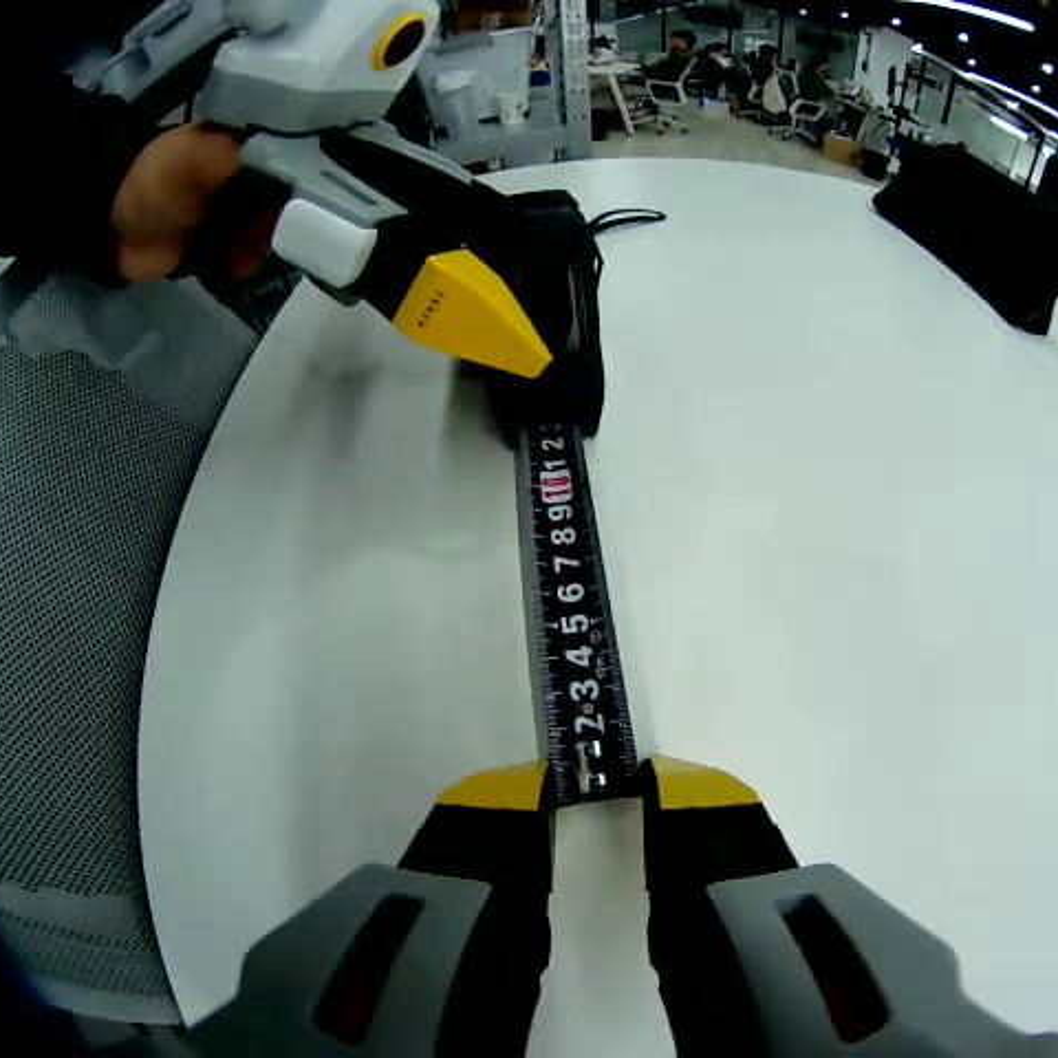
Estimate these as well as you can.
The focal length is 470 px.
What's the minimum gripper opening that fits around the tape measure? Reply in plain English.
That'd be about 2.4 cm.
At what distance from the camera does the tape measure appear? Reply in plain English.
That's 12.3 cm.
